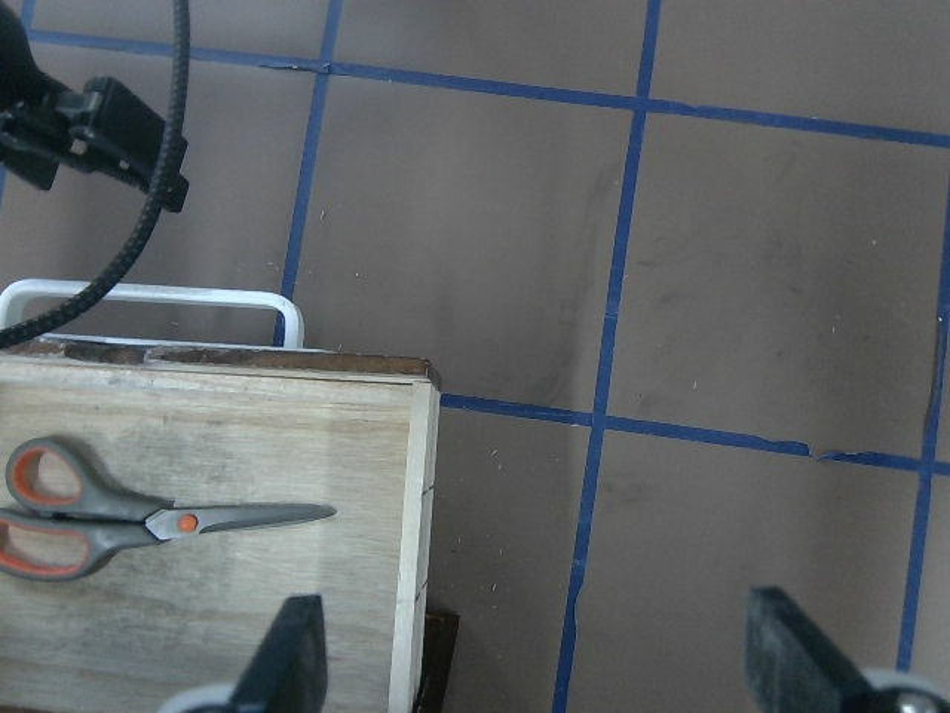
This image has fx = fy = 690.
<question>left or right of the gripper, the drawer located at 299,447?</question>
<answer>Left.</answer>
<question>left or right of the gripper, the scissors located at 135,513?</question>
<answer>Left.</answer>
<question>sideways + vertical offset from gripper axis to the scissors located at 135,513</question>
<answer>Left by 0.207 metres, down by 0.053 metres.</answer>
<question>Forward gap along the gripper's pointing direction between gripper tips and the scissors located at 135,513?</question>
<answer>0.221 metres.</answer>
